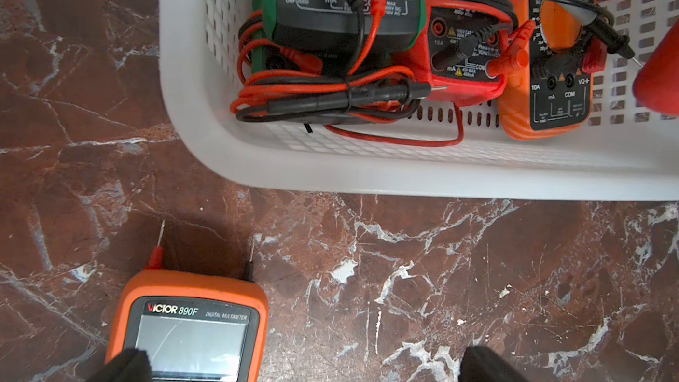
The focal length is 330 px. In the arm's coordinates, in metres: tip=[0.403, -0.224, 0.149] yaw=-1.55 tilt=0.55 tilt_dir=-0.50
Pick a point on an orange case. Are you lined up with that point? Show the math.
Orange case: pixel (153, 283)
Going straight down, the gripper lands at: (248, 260)
Gap right in the image: about -0.053 m
Gap up in the image: about 0.001 m
Image right, in the arm's axes = (cos(yaw), sin(yaw)) = (cos(-1.55), sin(-1.55)) = (0.021, -1.000)
Image up, in the arm's axes = (-sin(yaw), cos(yaw)) = (1.000, 0.021)
Move = gap right * image right + gap up * image up = -0.053 * (0.021, -1.000) + 0.001 * (1.000, 0.021) = (0.000, 0.053) m
Goal = tip + move = (0.403, -0.224) + (0.000, 0.053) = (0.403, -0.171) m
Length of the move = sqrt(0.000^2 + 0.053^2) = 0.053 m
Lined up (within 0.02 m)? 0.053 >= 0.02, so no
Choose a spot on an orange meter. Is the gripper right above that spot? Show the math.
Orange meter: pixel (195, 319)
Going straight down, the gripper lands at: (248, 260)
Gap right in the image: about -0.032 m
Gap up in the image: about -0.019 m
Image right, in the arm's axes = (cos(yaw), sin(yaw)) = (cos(-1.55), sin(-1.55)) = (0.021, -1.000)
Image up, in the arm's axes = (-sin(yaw), cos(yaw)) = (1.000, 0.021)
Move = gap right * image right + gap up * image up = -0.032 * (0.021, -1.000) + (-0.019) * (1.000, 0.021) = (-0.020, 0.032) m
Goal = tip + move = (0.403, -0.224) + (-0.020, 0.032) = (0.383, -0.192) m
Length of the move = sqrt((-0.020)^2 + 0.032^2) = 0.038 m
Lined up (within 0.02 m)? 0.038 >= 0.02, so no
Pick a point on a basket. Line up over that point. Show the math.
Basket: pixel (636, 154)
Going straight down, the gripper lands at: (248, 260)
Gap right in the image: about 0.274 m
Gap up in the image: about 0.068 m
Image right, in the arm's axes = (cos(yaw), sin(yaw)) = (cos(-1.55), sin(-1.55)) = (0.021, -1.000)
Image up, in the arm's axes = (-sin(yaw), cos(yaw)) = (1.000, 0.021)
Move = gap right * image right + gap up * image up = 0.274 * (0.021, -1.000) + 0.068 * (1.000, 0.021) = (0.074, -0.273) m
Goal = tip + move = (0.403, -0.224) + (0.074, -0.273) = (0.477, -0.497) m
Length of the move = sqrt(0.074^2 + (-0.273)^2) = 0.283 m
Lined up before moving (within 0.02 m)? 0.283 >= 0.02, so no
